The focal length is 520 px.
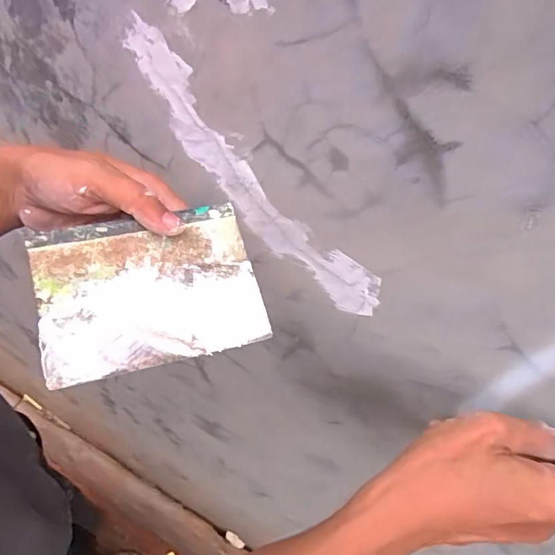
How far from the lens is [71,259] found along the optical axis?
0.286 metres

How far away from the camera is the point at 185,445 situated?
0.819 metres

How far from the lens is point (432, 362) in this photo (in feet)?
1.142

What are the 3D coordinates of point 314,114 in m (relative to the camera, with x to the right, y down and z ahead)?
(0.018, -0.081, 0.262)

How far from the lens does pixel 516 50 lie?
19.4 centimetres

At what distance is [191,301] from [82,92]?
167 millimetres

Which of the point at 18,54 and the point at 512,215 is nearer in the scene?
the point at 512,215

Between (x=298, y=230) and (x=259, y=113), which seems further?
(x=298, y=230)

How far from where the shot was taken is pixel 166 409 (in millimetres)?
742

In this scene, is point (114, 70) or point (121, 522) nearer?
point (114, 70)

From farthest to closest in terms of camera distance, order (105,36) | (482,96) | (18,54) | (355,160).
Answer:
(18,54) → (105,36) → (355,160) → (482,96)

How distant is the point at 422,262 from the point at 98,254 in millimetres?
180

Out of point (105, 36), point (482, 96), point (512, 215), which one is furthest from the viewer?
point (105, 36)

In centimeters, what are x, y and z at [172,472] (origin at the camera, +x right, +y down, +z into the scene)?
(-19.9, 37.0, 99.5)

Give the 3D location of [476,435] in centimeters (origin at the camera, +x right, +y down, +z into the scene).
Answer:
(10.1, 8.1, 26.8)

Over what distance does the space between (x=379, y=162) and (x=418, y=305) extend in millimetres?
100

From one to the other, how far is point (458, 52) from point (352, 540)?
0.738 ft

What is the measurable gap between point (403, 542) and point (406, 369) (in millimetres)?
130

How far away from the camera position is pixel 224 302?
292mm

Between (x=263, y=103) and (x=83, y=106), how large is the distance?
0.151 m

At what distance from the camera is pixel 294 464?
0.618 meters

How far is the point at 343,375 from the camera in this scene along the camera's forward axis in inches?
16.73

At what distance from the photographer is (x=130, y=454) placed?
3.563 feet
